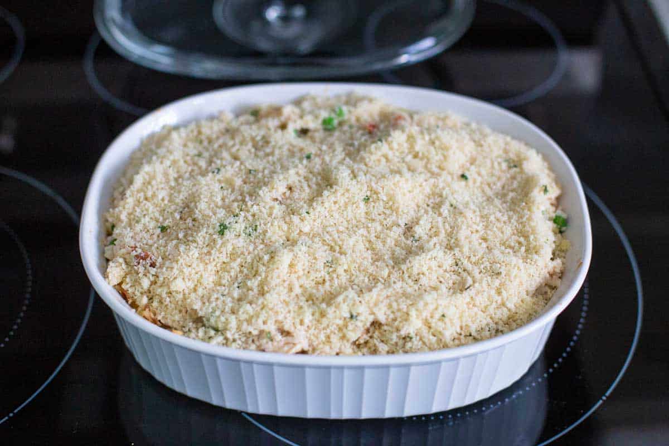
depth check: point (85, 144) vs the white ceramic baking dish seen at (332, 372), which is farther Answer: point (85, 144)
Estimate depth: the dish rim seen at (311, 359). Measure in centimeters. Answer: 57.0 centimeters
Between point (425, 313) and point (444, 137), which is at greater depth? Answer: point (444, 137)
Depth reading at point (532, 309) in centimeters? Answer: 61.3 centimeters
Give me the range from the camera to the breadcrumb topping seen at (335, 228). Measure in centimeters. Answer: 64.2 centimeters
What's the 3D distance the breadcrumb topping seen at (335, 228) to the dish rim seen at (311, 359) in centimeters? Answer: 10.2 centimeters
Estimate the real-world distance between the white ceramic baking dish seen at (332, 372) and point (425, 313). Measure in centimeters. Answer: 6.2 centimeters
